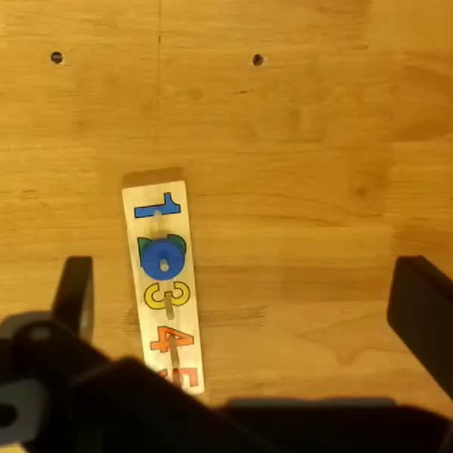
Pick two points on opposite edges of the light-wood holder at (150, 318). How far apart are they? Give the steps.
Real size ≈ 5.5 cm
Edges: (135, 294), (196, 287)
Size in the image = √((196 − 135)² + (294 − 287)²) = 61 px
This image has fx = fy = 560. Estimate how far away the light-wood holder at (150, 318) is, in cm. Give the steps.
Depth = focal length × real size / size in the image = 560 × 5.5 / 61 = 50.5 cm
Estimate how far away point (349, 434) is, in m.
0.089
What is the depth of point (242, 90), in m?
0.454
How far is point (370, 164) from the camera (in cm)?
48.1
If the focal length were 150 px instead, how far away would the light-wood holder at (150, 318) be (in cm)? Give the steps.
Depth = focal length × real size / size in the image = 150 × 5.5 / 61 = 13.5 cm
